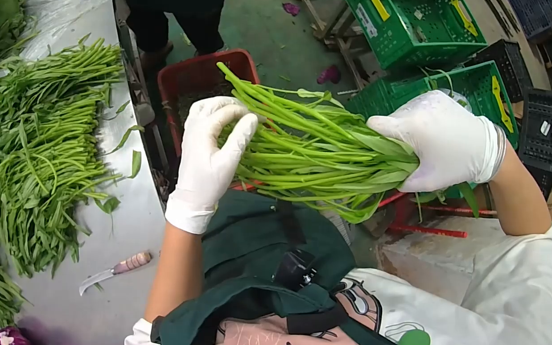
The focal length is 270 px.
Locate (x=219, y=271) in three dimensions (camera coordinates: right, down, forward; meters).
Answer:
(-0.095, 0.172, 0.446)

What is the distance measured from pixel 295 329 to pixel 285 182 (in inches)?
5.86

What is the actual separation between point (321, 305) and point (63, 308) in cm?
63.5

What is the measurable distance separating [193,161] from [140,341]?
243 mm

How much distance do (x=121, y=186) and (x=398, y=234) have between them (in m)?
1.425

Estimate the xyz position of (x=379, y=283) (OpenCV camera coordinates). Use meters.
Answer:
(0.128, 0.132, 0.296)

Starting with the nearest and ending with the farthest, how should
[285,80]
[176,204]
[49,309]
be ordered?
[176,204] → [49,309] → [285,80]

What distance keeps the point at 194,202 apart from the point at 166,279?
107 millimetres

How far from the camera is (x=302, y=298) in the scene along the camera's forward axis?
21.3 centimetres

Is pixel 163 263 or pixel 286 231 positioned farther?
pixel 286 231

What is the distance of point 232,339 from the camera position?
22.2cm

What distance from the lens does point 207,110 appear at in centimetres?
28.5

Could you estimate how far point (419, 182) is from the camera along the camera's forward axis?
22.3cm

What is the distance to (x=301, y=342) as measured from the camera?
0.687 feet

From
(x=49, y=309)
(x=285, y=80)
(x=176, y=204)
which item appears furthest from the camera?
(x=285, y=80)

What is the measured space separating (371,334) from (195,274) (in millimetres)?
199

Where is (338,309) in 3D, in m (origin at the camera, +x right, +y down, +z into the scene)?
(0.060, 0.124, 0.224)

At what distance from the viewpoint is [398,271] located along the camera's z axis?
1.311m

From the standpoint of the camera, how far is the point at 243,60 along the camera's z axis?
3.683 feet

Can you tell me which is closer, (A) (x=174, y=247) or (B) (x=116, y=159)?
(A) (x=174, y=247)

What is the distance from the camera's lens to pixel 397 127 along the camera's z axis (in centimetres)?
21.5

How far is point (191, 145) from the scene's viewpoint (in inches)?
10.53
